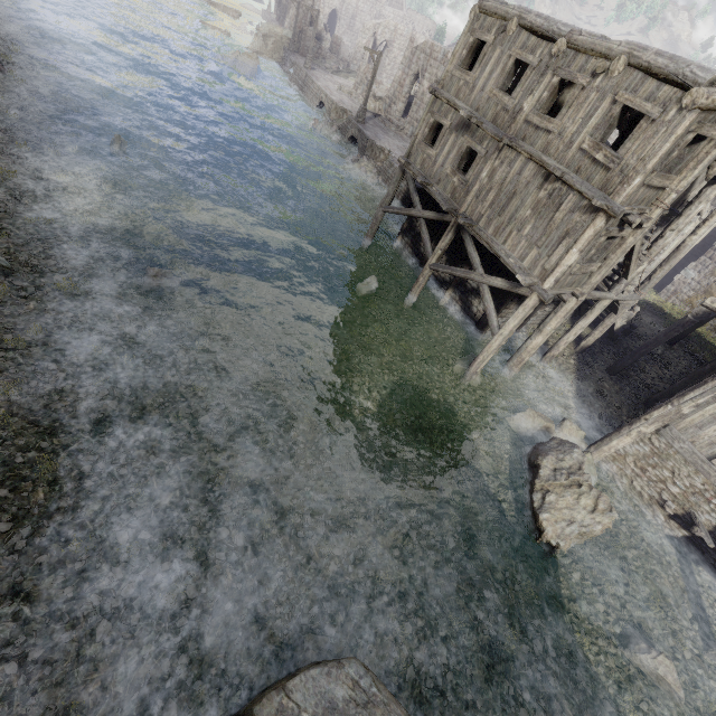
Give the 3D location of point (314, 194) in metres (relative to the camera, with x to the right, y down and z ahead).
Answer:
(-2.68, -10.18, 22.23)

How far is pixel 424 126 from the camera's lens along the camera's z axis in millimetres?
15328

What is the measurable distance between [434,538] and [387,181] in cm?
2410

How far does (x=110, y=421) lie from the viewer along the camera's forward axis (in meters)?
8.41

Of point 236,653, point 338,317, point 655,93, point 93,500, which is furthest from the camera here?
point 338,317

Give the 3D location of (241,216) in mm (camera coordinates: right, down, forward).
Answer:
(-5766, -6980, 17656)

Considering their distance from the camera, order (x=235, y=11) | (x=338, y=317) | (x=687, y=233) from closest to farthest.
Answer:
(x=338, y=317) < (x=687, y=233) < (x=235, y=11)

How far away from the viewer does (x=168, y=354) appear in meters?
10.5

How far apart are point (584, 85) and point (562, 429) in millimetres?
10830

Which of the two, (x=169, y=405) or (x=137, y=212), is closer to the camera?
(x=169, y=405)

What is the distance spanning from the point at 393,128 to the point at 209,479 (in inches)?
1359

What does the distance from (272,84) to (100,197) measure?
30.4 m

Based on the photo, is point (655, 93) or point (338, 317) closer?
point (655, 93)

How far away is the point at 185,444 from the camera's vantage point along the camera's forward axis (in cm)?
881

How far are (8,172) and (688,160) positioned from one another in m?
21.6

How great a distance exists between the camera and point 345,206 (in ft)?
73.3

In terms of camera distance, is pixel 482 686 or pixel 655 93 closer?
pixel 482 686

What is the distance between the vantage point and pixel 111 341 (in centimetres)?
995

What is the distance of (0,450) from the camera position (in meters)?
7.00

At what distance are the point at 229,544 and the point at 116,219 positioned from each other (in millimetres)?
13098

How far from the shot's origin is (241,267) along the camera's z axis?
1480 centimetres

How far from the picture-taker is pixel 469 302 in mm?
16672

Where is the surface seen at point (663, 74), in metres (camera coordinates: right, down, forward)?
(7.39, -6.85, 8.65)
